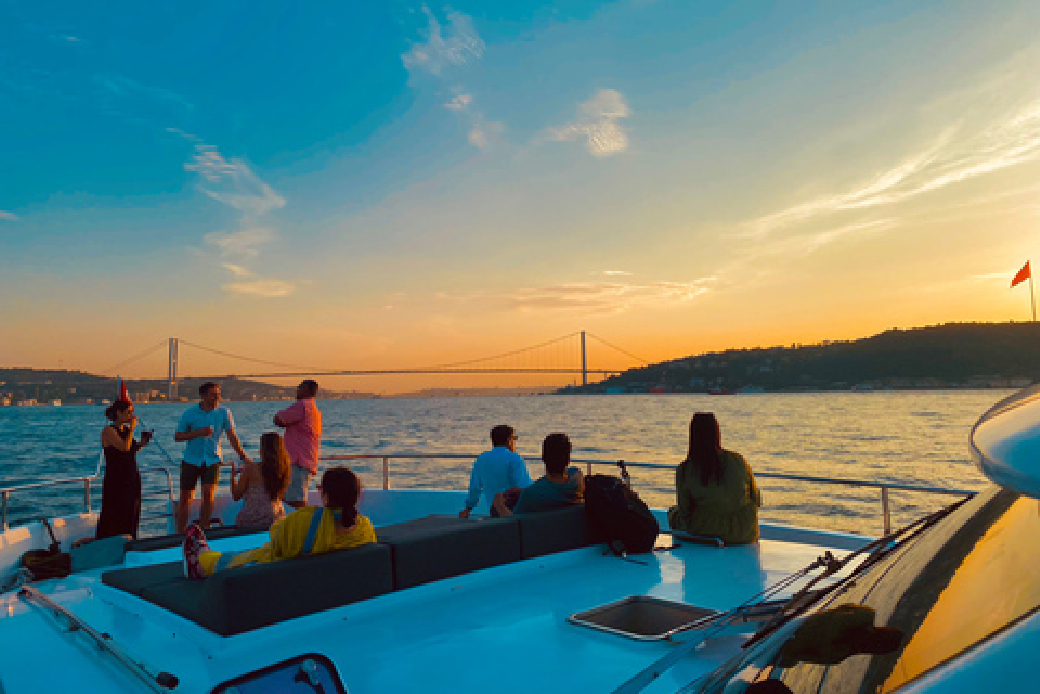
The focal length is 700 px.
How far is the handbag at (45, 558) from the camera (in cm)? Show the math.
Edges: (41, 519), (71, 564)
True size ≈ 31.5 cm
Size in pixels = √((71 - 41)² + (564 - 519)²) = 54 px
Distance = focal length · true size / size in pixels = 700 · 31.5 / 54 = 408.3 cm
